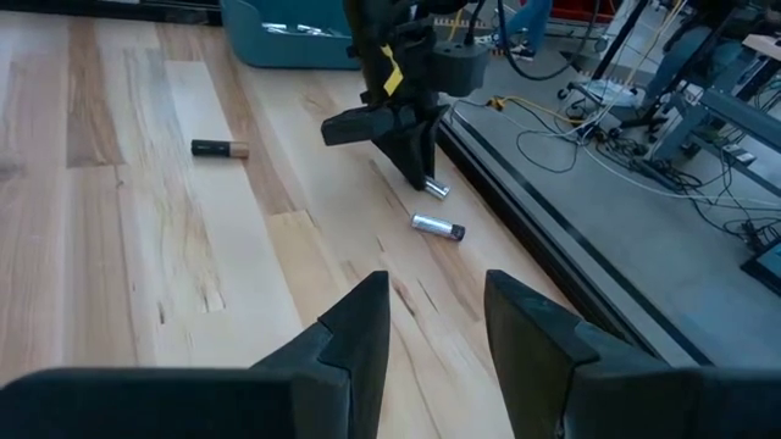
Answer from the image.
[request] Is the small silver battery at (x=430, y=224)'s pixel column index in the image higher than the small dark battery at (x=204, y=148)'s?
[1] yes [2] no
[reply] [1] yes
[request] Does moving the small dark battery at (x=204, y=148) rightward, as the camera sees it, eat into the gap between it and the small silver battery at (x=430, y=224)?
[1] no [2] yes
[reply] [2] yes
